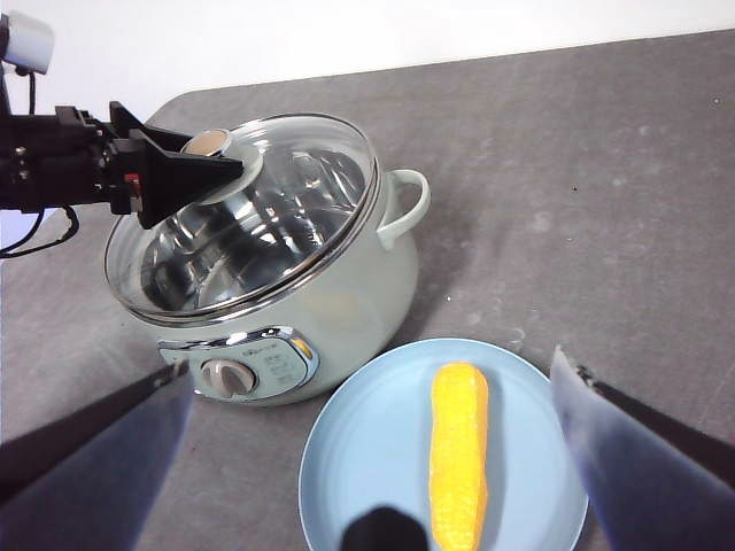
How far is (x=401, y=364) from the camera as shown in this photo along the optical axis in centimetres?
42.8

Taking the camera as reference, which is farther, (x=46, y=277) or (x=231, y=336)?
(x=46, y=277)

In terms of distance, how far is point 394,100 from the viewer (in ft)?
2.499

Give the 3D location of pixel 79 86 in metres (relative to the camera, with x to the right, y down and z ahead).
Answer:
(-0.636, -0.402, 1.114)

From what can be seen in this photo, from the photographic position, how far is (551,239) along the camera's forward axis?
1.612 ft

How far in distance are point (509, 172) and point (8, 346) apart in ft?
2.091

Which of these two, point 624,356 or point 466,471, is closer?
point 466,471

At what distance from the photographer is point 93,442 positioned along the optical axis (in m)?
0.088

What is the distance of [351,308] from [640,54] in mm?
525

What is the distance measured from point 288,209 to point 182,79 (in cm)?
65.0

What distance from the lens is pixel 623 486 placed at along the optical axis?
103mm

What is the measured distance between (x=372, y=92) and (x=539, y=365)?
54.5 centimetres

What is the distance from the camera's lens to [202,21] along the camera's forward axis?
0.880 meters

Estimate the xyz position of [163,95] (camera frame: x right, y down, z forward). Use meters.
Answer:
(-0.434, -0.363, 1.060)

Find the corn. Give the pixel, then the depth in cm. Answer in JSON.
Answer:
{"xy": [456, 454], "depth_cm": 34.2}

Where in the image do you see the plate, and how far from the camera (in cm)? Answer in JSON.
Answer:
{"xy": [356, 458], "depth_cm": 39.7}

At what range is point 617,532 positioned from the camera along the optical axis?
0.344 feet

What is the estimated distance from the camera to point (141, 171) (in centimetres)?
35.4

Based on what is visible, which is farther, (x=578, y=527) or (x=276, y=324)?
(x=276, y=324)
